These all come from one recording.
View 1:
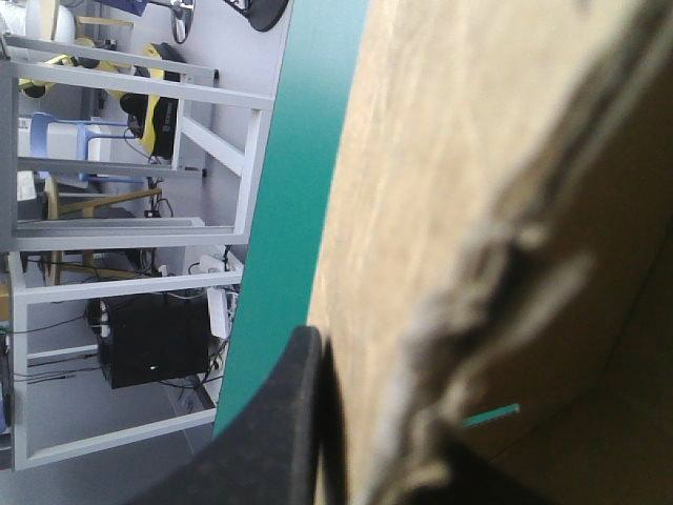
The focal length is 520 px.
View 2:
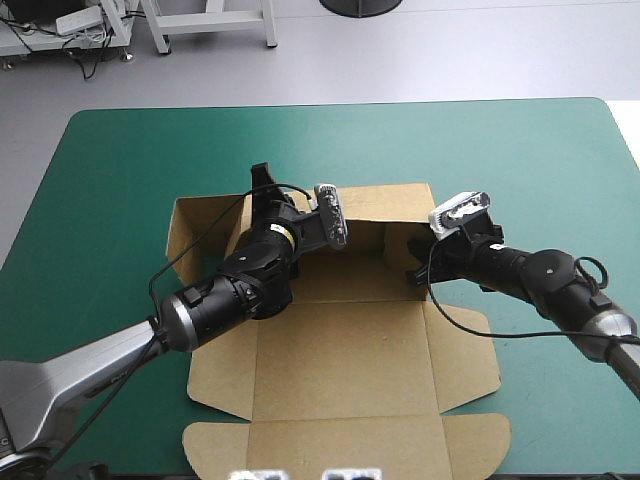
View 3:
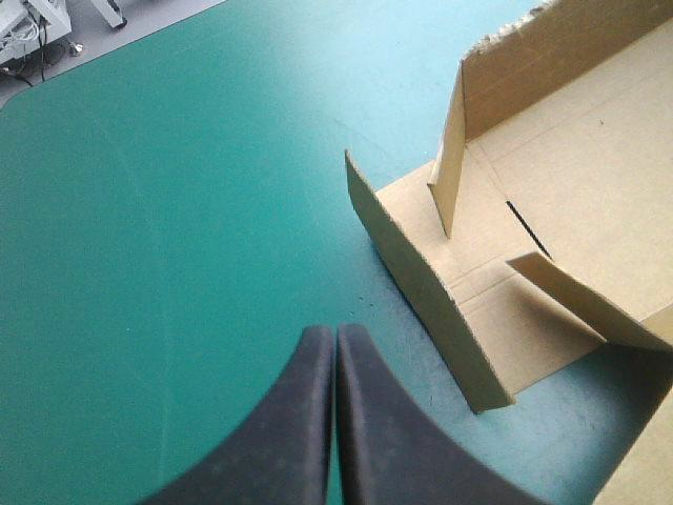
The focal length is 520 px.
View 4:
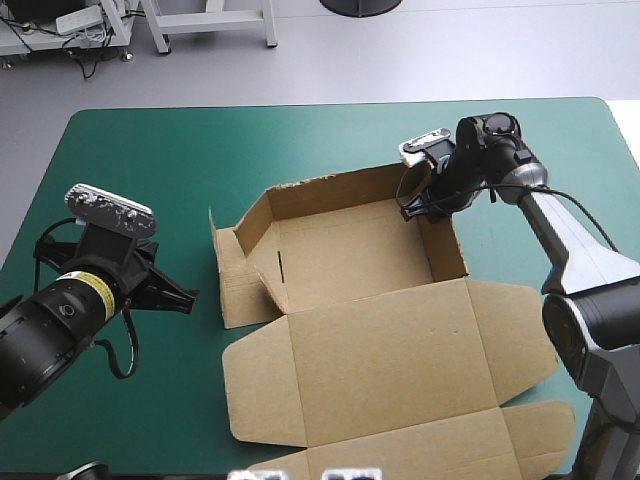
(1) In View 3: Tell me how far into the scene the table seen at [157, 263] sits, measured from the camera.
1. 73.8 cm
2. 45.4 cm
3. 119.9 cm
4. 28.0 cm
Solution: 2.
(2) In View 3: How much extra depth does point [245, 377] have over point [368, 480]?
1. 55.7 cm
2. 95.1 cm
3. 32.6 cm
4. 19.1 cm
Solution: 3.
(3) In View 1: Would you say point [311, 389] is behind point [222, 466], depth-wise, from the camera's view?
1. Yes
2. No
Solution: 1.
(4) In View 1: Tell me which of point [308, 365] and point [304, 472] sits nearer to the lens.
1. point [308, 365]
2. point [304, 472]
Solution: 2.
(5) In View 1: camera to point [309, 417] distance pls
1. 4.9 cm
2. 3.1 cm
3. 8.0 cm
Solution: 3.
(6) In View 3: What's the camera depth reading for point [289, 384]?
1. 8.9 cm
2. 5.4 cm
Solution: 1.
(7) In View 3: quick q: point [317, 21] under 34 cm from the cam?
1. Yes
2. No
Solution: 2.
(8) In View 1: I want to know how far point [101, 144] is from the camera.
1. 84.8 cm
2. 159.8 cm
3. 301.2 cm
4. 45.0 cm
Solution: 3.
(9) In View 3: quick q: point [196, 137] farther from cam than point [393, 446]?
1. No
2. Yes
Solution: 2.
